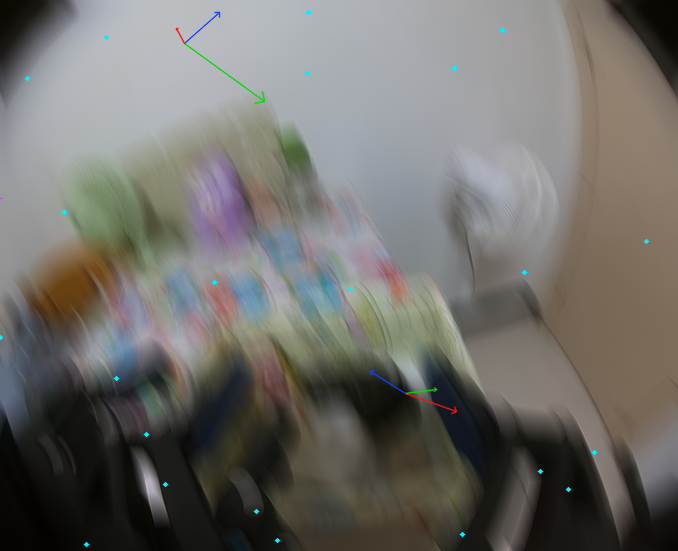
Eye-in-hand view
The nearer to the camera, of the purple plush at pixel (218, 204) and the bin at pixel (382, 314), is the bin.
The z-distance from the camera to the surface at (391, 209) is 71.5 cm.
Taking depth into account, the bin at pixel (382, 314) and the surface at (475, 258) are 85.0 cm apart.
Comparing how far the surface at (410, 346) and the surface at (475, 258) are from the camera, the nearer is the surface at (410, 346).
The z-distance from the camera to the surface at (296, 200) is 52.1 cm.
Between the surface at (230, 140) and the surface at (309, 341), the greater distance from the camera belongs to the surface at (230, 140).
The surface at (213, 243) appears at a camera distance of 55.2 cm.
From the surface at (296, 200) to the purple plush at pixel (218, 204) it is 18.1 cm.
